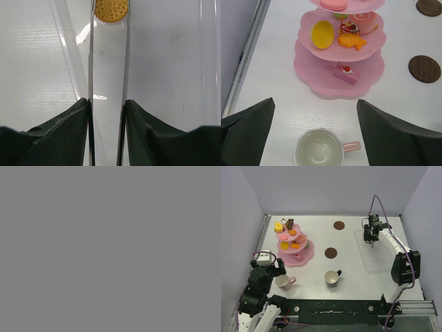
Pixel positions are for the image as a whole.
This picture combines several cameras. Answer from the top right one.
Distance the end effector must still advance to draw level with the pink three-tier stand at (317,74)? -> 20.9 centimeters
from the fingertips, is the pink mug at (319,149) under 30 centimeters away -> yes
